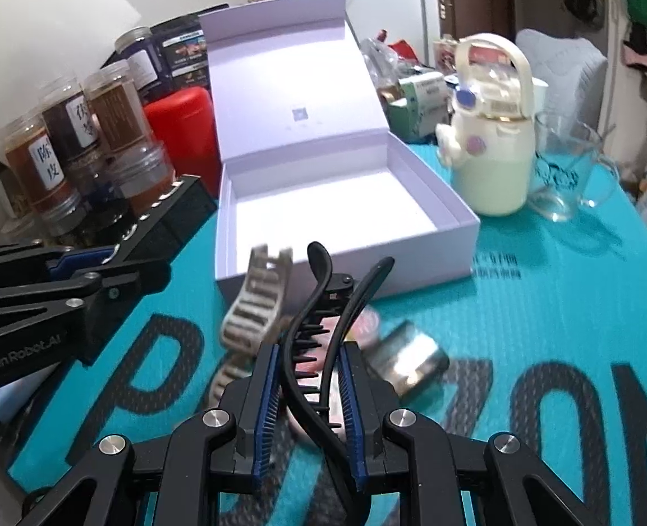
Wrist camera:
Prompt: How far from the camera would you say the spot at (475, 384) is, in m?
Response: roughly 0.220 m

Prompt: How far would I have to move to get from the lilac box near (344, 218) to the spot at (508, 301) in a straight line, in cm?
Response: roughly 19.7 cm

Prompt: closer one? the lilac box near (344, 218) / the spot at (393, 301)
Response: the spot at (393, 301)

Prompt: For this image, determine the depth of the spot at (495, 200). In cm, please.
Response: roughly 33.6 cm

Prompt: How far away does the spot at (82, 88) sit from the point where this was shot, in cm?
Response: roughly 29.4 cm

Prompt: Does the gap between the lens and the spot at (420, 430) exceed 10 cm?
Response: no

